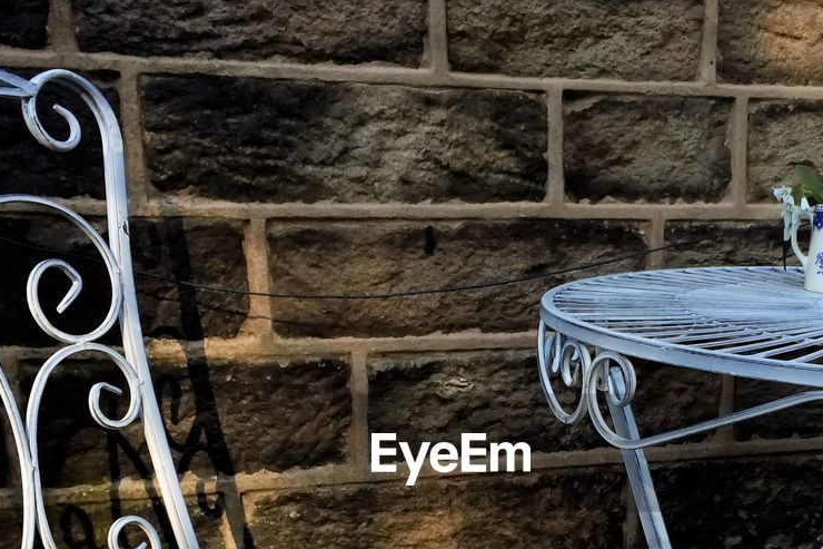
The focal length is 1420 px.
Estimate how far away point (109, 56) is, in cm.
140.0
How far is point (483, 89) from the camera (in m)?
1.52
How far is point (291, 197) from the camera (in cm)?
148.7
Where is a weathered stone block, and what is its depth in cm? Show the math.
Location: (341, 141)
Edge pixels: (148, 133), (544, 150)
Span in pixels = sqrt((544 - 148)^2 + (150 - 133)^2) = 396 px
Physical span: about 41.4 cm
Depth = focal length * physical span / span in pixels = 1420 * 41.4 / 396 = 148.5 cm
